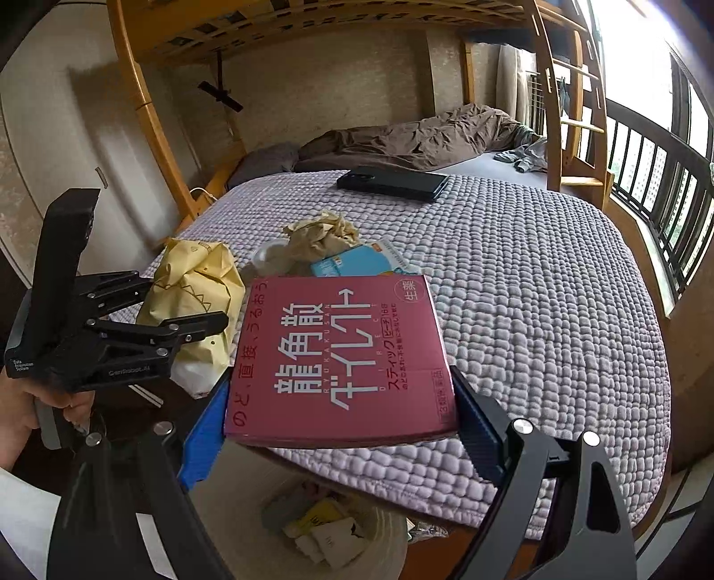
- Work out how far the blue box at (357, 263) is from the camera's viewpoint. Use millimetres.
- 233 millimetres.
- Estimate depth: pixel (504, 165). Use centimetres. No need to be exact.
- 129 centimetres.
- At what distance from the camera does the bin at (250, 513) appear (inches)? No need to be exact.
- 12 inches.
